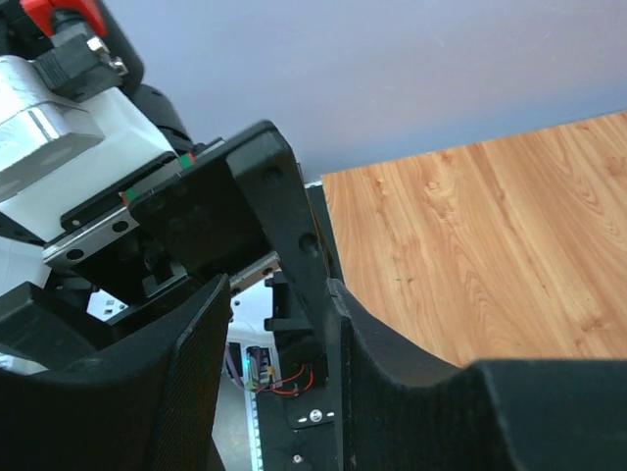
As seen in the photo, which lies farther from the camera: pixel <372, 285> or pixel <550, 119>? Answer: Probably pixel <550, 119>.
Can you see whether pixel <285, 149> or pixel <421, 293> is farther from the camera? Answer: Pixel <421, 293>, by depth.
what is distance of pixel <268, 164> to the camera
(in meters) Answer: It's 0.144 meters away.
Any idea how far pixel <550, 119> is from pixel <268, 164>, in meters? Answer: Approximately 0.734 meters.
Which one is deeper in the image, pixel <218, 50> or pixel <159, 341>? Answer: Pixel <218, 50>.
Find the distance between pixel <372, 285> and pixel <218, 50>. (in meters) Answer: Close to 0.366 meters.
